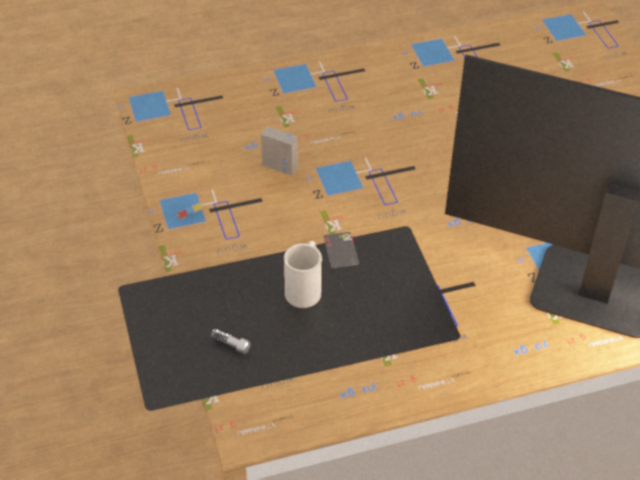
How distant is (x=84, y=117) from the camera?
3.720 m

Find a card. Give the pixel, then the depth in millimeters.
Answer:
(341,249), 2266 millimeters

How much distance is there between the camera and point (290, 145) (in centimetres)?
233.9

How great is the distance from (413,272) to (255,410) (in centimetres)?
42.3

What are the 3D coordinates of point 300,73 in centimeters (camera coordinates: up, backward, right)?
(36.8, -261.8, -4.3)

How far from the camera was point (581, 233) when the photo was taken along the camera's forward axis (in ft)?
6.912

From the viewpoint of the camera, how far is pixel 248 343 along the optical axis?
2.087 m

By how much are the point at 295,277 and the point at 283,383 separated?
19.1cm

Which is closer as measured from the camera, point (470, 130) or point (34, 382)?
point (470, 130)

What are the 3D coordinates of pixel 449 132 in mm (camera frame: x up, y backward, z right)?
(226, -2493, 272)

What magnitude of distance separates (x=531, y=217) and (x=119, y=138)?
1.849 metres

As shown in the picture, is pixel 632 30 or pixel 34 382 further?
pixel 632 30

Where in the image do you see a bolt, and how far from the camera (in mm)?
(232, 341), 2092 mm

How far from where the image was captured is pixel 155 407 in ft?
6.626

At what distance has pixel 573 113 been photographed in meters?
1.925

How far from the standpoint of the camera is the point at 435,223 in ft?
7.598

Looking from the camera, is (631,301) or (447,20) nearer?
(631,301)

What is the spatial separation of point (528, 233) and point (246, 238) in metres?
0.537

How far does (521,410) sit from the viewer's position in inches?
61.11
